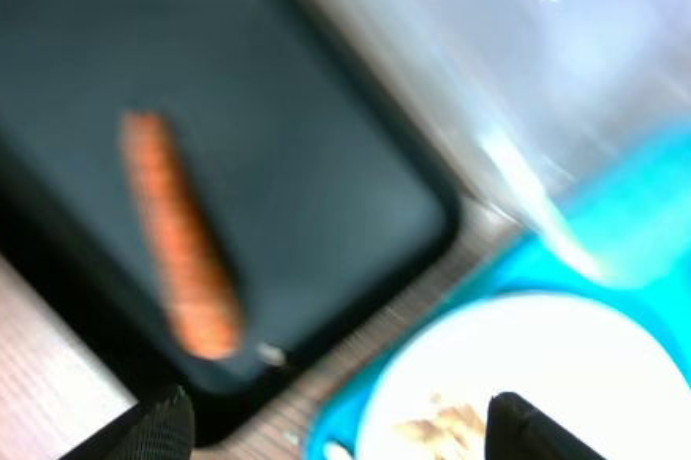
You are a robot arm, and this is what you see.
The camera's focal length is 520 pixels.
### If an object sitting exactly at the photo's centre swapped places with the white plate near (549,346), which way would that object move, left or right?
Right.

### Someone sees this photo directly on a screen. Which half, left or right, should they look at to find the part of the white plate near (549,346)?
Right.

